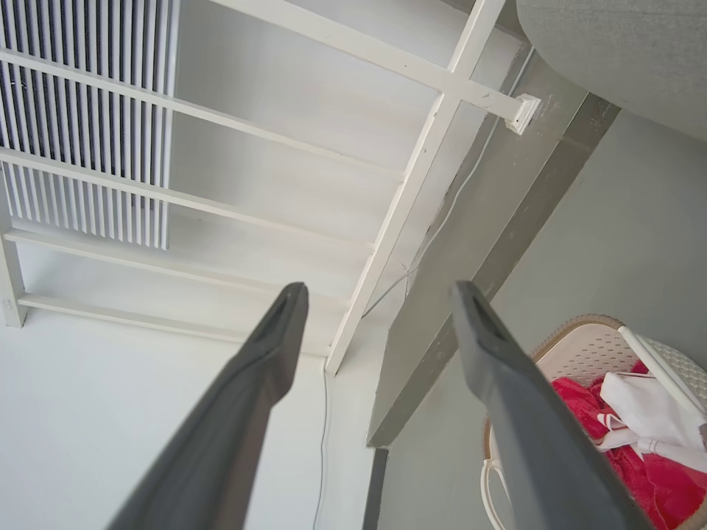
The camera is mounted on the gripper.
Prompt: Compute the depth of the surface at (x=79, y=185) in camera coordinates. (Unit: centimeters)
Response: Approximately 75.2cm.

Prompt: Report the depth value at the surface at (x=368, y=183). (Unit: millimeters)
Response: Approximately 1032mm.

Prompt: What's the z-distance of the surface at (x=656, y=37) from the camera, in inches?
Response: Approximately 8.2in.

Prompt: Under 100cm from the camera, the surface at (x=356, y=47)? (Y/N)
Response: Y.

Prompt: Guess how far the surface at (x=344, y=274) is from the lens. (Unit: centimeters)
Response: Approximately 118.3cm.

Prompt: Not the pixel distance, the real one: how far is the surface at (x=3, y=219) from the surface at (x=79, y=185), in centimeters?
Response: Approximately 18.7cm.

